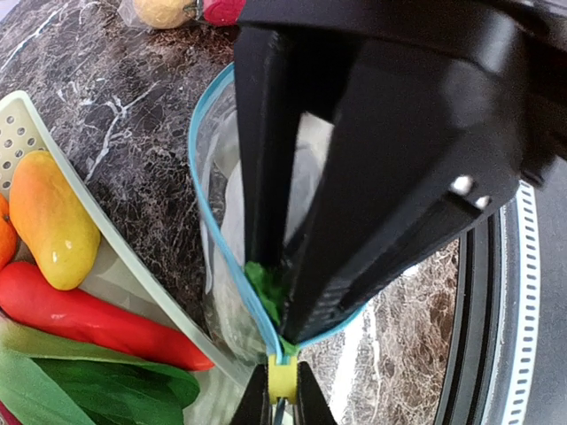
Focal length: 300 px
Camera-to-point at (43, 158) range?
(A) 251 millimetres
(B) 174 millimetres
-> (B)
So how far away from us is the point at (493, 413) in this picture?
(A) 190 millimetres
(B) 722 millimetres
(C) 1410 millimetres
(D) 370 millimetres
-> (A)
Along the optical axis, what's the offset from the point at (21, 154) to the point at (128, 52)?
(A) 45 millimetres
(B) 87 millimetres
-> (B)
